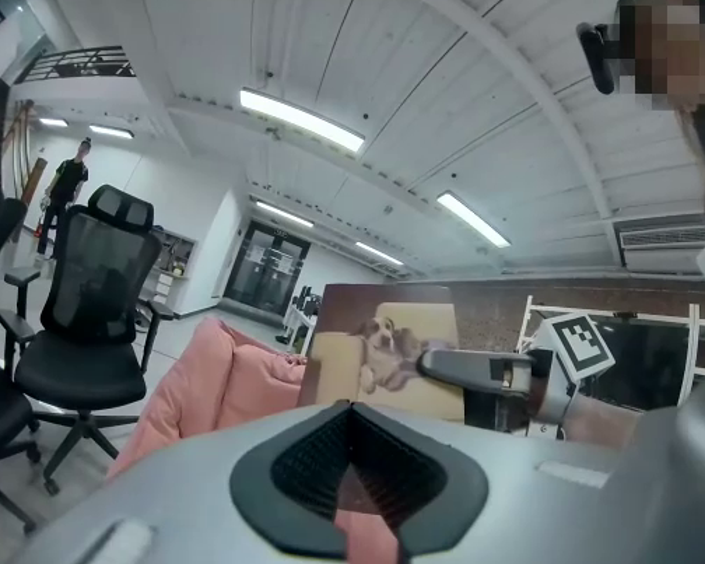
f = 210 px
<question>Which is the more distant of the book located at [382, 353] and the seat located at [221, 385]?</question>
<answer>seat</answer>
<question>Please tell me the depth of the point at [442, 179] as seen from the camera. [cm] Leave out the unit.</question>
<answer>239.8</answer>
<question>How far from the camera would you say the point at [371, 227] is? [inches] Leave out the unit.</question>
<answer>174.3</answer>
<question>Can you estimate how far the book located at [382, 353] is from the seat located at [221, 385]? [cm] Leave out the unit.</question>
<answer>53.8</answer>
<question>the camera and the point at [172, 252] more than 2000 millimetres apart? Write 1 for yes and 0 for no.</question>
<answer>1</answer>
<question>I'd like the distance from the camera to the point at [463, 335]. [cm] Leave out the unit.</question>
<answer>376.7</answer>
